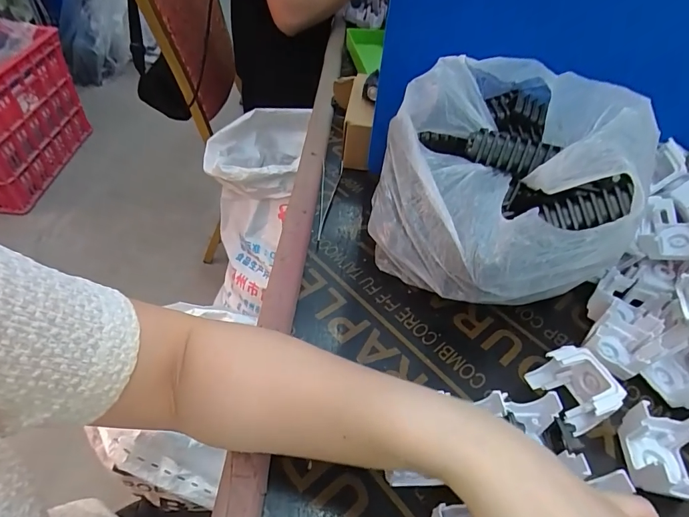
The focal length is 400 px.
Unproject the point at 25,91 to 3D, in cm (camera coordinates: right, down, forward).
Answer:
(-105.9, -55.5, 134.0)

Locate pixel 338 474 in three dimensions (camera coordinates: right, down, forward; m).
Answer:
(-0.004, 0.153, 0.286)

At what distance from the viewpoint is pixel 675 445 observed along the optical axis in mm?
305

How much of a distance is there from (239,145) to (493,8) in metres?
0.647

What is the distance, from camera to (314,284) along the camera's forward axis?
0.402m

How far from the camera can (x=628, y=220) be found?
260 mm

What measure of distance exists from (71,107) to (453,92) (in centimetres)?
171.6

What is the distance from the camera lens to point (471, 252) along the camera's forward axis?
0.987 feet

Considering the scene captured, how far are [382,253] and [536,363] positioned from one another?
0.172 metres

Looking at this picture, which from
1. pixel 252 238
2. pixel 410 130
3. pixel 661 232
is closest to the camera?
pixel 410 130

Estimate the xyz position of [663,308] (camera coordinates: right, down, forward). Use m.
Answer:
(0.294, 0.046, 0.372)

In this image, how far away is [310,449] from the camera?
24.3 centimetres

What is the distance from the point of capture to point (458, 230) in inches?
12.42

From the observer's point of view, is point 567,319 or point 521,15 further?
point 521,15

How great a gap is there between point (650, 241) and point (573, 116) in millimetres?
135

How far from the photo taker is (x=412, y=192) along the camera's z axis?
0.348 m

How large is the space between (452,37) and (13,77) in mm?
1466

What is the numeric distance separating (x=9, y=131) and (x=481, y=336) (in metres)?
1.575

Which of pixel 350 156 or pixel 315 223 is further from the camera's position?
pixel 350 156

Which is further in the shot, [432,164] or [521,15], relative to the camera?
[521,15]

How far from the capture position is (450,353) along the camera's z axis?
0.360 metres

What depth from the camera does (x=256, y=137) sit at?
0.976 metres

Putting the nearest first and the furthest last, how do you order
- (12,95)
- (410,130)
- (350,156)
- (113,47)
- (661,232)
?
1. (410,130)
2. (661,232)
3. (350,156)
4. (12,95)
5. (113,47)
